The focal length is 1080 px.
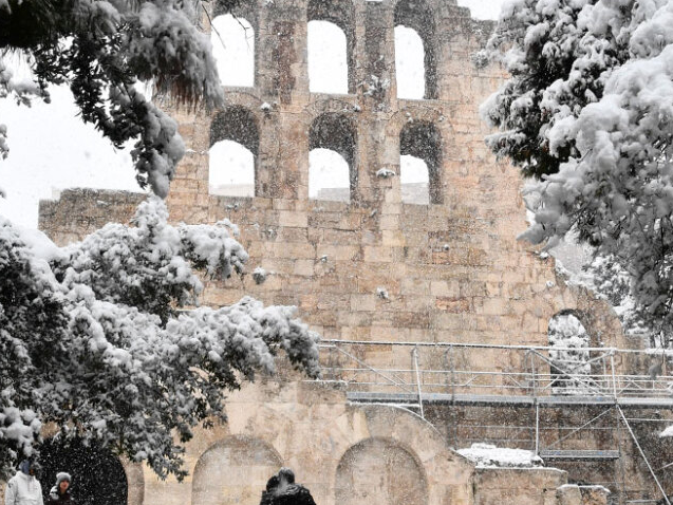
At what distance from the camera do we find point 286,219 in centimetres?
2199

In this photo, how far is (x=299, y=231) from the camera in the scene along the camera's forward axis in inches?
864

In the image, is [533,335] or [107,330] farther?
[533,335]

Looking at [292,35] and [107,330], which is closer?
[107,330]

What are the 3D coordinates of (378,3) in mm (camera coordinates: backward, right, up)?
(-24152, 946, 5546)

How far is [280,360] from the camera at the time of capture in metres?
16.8

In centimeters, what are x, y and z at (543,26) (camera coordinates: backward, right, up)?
(-964, 185, 202)

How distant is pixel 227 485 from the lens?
51.9 feet

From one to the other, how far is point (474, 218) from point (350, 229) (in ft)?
8.79

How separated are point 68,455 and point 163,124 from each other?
481 inches

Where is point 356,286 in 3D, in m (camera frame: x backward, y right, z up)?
(-21.71, 0.41, -0.69)

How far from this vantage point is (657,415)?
20438 millimetres

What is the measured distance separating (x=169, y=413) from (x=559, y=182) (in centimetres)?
625

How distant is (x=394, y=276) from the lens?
71.9 ft

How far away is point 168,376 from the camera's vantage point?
39.2 ft

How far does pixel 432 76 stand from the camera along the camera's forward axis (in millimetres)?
24015

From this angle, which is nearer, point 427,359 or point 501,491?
point 501,491

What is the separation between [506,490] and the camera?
15.5 metres

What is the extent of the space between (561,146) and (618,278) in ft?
40.3

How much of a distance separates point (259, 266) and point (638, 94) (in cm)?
1506

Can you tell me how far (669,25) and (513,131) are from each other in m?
3.11

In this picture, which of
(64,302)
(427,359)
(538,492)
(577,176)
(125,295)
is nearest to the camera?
(577,176)

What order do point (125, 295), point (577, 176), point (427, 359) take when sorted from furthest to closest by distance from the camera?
point (427, 359)
point (125, 295)
point (577, 176)
